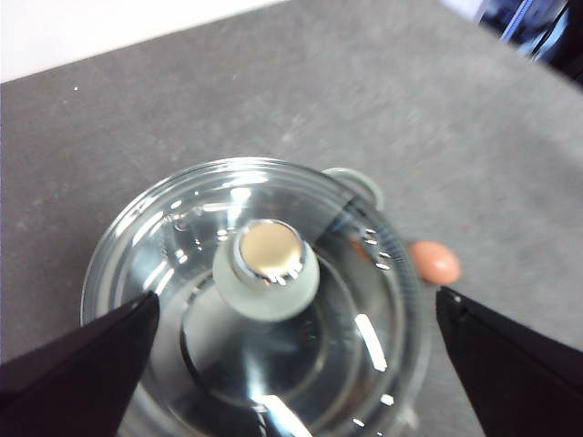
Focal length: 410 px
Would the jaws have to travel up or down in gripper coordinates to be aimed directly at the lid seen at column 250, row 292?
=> down
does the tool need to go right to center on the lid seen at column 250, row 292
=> no
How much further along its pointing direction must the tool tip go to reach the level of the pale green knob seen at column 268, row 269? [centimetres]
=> 11.1 cm
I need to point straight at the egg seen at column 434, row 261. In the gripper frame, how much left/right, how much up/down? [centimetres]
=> right 15.5 cm; down 14.0 cm
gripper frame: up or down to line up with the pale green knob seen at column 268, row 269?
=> down
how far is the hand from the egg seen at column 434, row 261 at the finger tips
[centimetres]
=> 37.4 cm
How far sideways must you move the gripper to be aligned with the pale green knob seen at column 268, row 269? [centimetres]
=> left 1.8 cm
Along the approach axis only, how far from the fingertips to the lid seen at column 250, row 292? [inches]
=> 4.4 in
